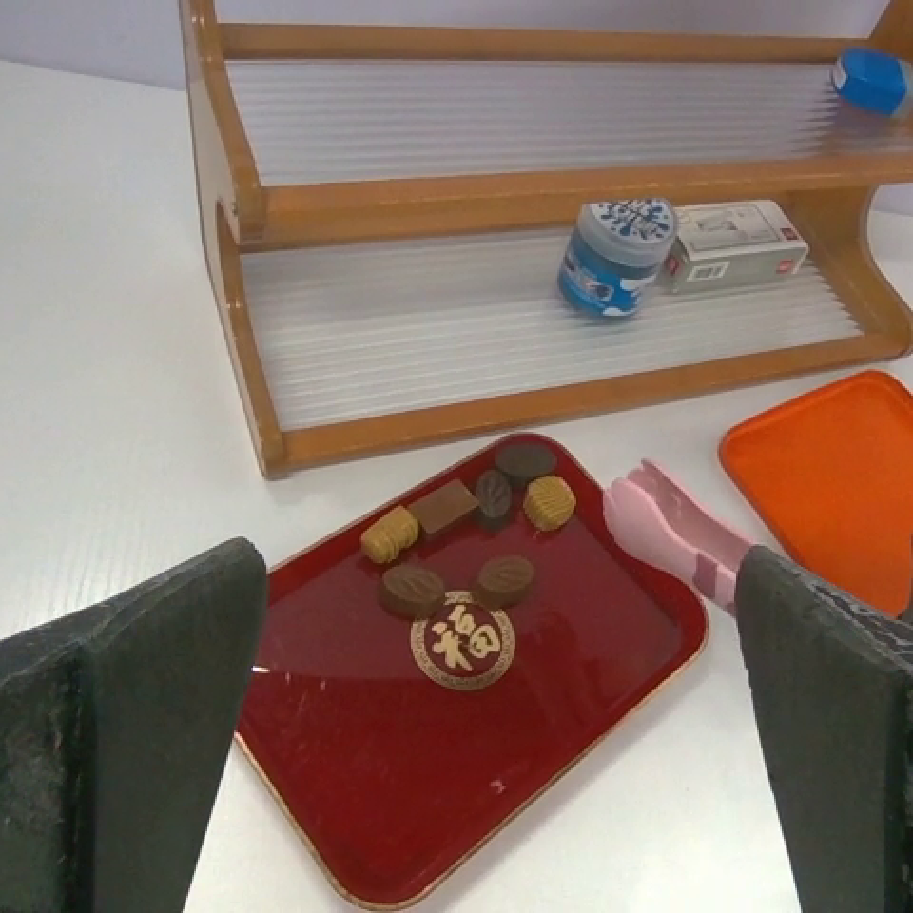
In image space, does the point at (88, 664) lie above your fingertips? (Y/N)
N
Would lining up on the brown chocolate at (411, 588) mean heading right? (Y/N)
N
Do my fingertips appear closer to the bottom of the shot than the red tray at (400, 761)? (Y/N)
N
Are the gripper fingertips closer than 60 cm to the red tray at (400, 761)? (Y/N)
Y
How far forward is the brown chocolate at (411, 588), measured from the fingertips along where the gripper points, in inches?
5.5 in
